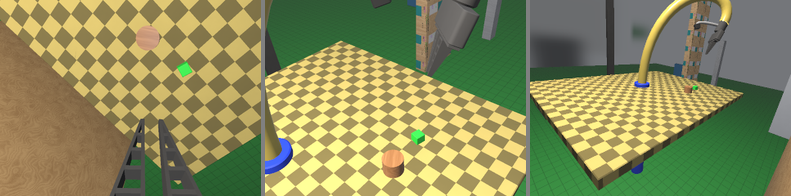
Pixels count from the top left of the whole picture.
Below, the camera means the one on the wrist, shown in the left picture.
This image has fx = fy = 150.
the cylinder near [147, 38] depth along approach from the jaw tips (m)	0.197
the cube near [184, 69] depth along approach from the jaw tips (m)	0.178
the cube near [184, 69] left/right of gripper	right
